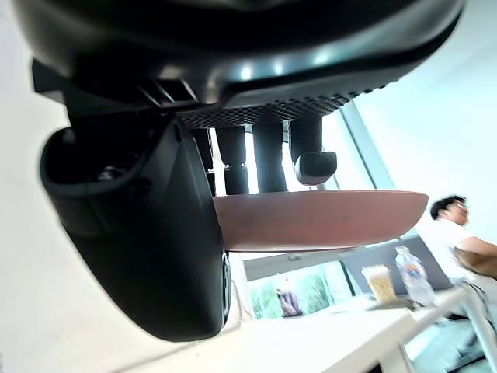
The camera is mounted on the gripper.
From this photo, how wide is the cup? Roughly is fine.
About 7 cm across.

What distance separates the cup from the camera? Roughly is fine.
Around 78 cm.

